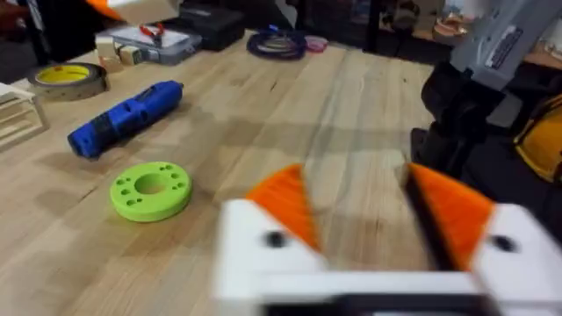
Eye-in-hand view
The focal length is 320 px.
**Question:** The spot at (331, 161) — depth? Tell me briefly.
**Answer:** In camera coordinates, the spot at (331, 161) has a depth of 47.6 centimeters.

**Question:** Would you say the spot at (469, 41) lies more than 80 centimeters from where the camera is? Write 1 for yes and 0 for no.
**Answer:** 0

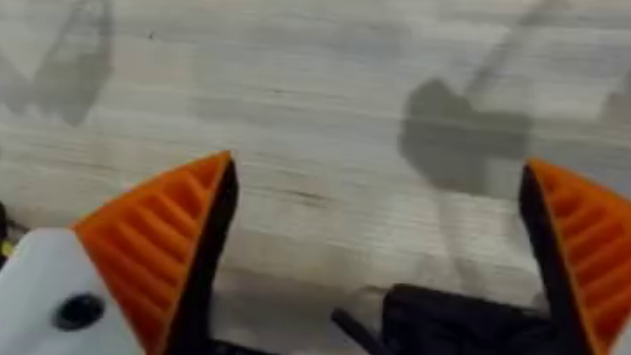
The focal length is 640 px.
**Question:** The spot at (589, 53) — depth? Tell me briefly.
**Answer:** In camera coordinates, the spot at (589, 53) has a depth of 30.1 centimeters.

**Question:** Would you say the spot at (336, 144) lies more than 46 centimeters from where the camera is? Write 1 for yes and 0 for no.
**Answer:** 0

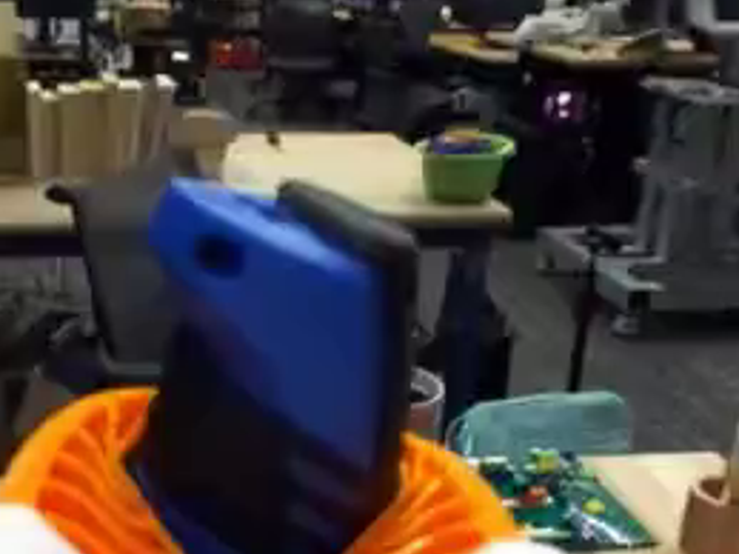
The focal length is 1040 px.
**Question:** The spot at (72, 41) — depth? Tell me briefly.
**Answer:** In camera coordinates, the spot at (72, 41) has a depth of 492.4 centimeters.

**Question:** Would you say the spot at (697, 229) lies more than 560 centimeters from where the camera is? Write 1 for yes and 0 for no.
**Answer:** 0

